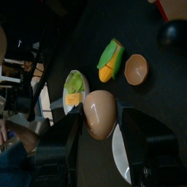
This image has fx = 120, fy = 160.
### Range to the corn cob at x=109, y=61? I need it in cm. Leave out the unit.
24.3

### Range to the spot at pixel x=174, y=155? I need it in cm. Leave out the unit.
7.1

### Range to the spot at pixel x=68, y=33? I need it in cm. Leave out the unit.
45.8

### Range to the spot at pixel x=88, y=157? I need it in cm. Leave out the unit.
32.3

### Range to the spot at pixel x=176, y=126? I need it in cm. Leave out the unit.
18.0

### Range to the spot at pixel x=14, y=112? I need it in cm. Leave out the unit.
61.3

